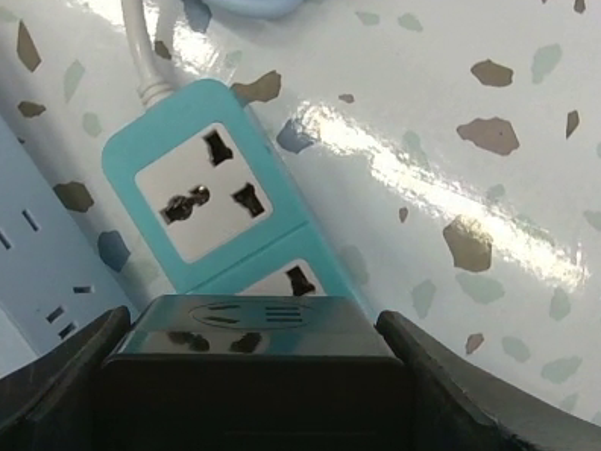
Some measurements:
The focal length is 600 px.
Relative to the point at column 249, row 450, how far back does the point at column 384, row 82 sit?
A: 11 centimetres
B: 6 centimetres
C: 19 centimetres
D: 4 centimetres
A
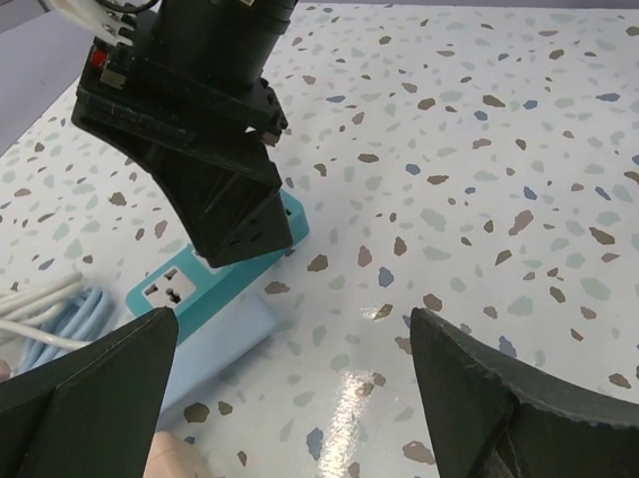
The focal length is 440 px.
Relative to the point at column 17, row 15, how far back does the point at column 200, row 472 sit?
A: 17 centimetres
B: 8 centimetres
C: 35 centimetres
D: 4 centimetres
B
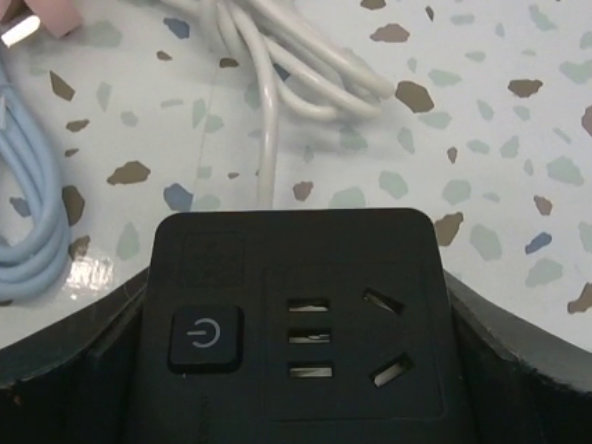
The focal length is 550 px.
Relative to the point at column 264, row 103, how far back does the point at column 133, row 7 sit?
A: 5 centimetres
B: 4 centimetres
A
